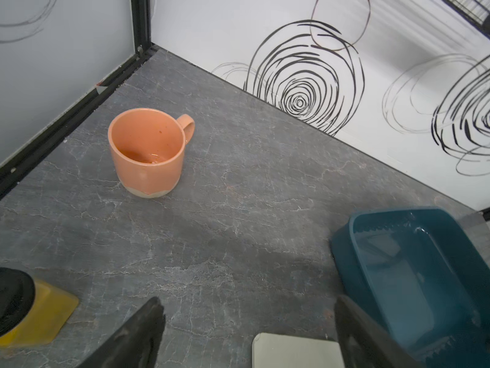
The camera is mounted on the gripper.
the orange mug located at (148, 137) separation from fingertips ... 284mm
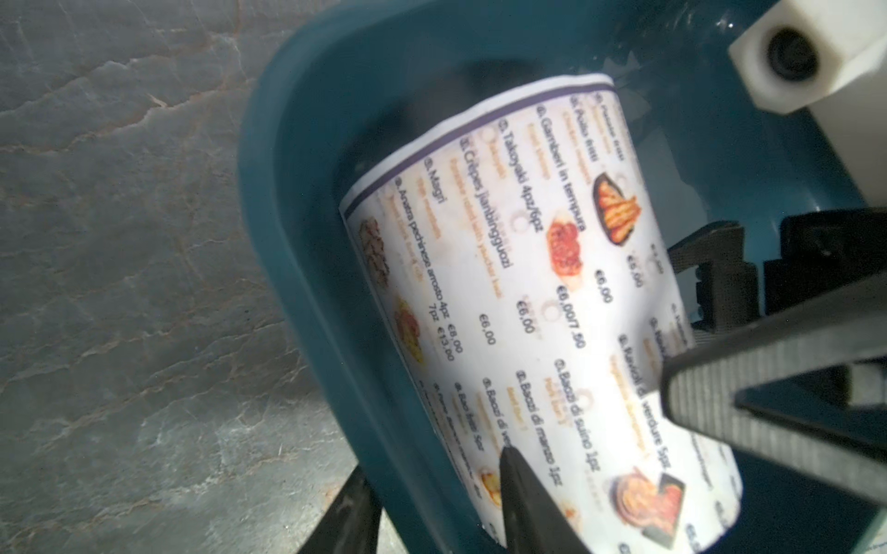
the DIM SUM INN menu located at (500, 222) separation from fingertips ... 70mm
